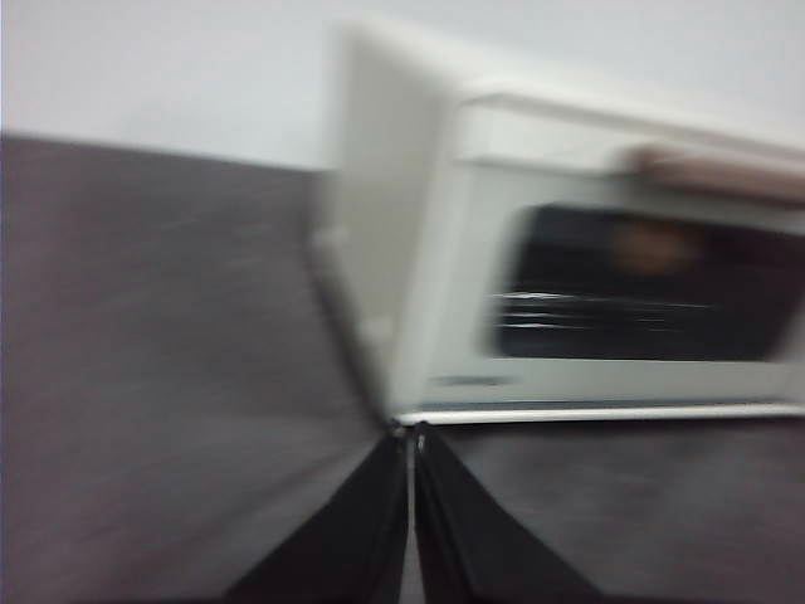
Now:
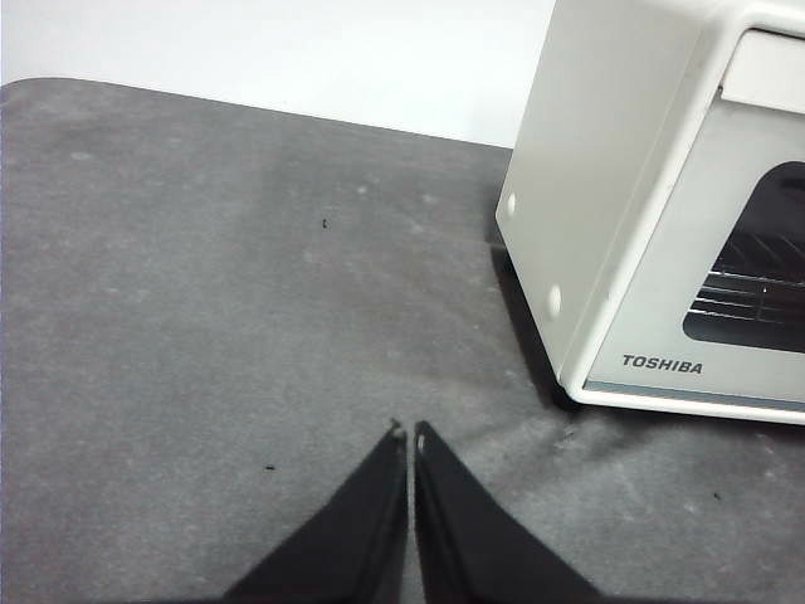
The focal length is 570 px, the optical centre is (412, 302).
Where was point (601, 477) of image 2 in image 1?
hidden
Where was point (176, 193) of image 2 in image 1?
out of view
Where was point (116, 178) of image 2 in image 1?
out of view
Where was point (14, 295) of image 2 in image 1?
out of view
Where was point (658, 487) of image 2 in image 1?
hidden
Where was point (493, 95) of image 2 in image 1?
[310, 127]
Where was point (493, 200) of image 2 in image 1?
[315, 232]
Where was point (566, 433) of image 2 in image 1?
hidden
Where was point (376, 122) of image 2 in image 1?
[190, 154]
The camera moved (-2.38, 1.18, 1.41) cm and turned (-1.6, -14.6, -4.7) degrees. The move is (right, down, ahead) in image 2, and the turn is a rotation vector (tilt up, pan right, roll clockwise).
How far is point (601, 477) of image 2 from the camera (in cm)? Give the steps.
In image 1: hidden, so can't triangulate
Depth by eye ≈ 28.2 cm
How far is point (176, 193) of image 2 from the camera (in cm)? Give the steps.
In image 1: out of view, so can't triangulate
Depth by eye ≈ 45.8 cm
